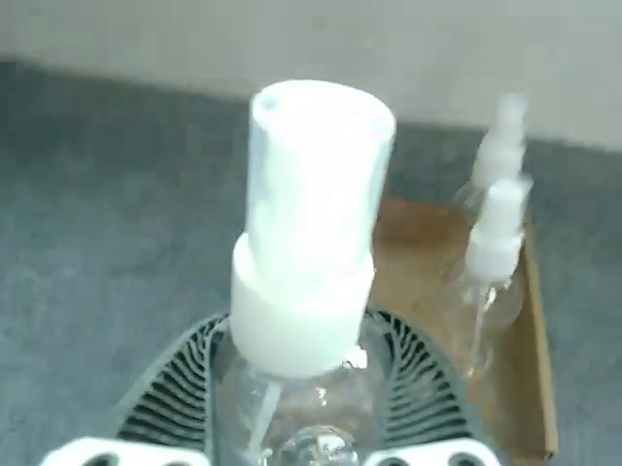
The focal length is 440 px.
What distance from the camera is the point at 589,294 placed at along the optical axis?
1.017 feet

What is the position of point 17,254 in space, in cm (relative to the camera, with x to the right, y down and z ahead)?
(-28.0, 2.0, 40.5)

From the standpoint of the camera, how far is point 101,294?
1.196 ft

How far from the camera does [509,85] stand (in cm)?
36.7

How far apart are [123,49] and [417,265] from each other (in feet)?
1.369

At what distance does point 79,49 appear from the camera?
536mm

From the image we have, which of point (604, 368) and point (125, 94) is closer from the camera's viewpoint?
point (604, 368)

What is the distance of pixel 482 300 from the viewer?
226 mm

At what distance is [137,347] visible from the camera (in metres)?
0.332

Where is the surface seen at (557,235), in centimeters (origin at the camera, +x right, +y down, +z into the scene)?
(18.3, 0.1, 34.1)

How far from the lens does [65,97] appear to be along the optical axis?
0.546m

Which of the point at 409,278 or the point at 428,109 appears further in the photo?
the point at 428,109

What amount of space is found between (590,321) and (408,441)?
274mm

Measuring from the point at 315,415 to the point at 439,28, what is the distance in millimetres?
339

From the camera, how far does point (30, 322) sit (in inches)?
14.14

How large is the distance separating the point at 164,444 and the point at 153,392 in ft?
0.035

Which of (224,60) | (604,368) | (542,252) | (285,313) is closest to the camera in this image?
(285,313)

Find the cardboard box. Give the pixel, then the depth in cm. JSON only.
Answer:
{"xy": [536, 389], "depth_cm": 25.2}
